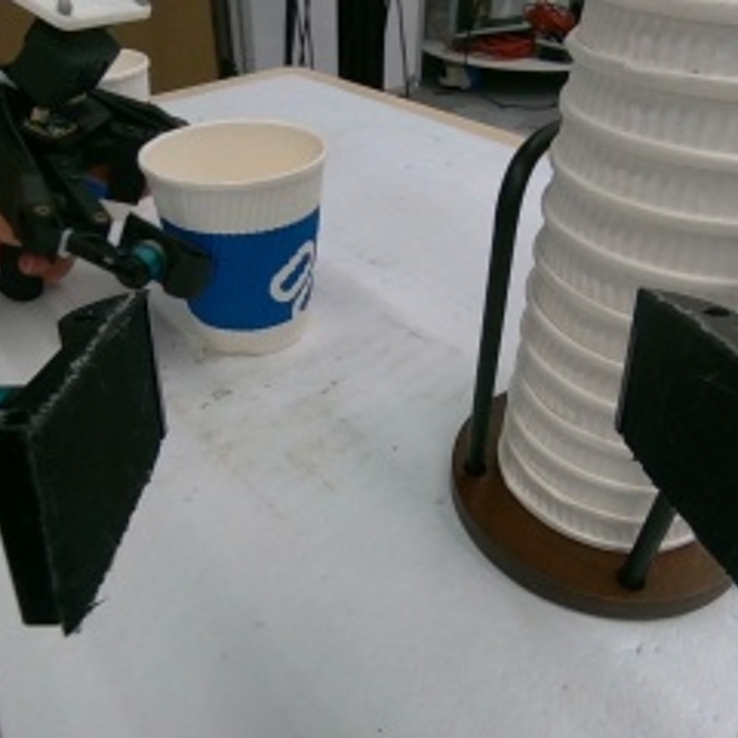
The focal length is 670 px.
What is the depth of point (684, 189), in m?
0.148
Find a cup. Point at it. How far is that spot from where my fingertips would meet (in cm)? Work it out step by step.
Where the fingertips would meet: at (390, 407), depth ≈ 11.2 cm
Cup: at (253, 305), depth ≈ 30.0 cm
Ahead = object depth − fingertip depth = 30.0 − 11.2 = 18.8 cm
Right of the fingertips ≈ -4.6 cm
Down from the fingertips ≈ -3.4 cm
Distance = √(ahead² + right² + down²) = √(18.8² + (-4.6)² + (-3.4)²) = 19.7 cm
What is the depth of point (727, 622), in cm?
20.9
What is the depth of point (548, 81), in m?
3.065
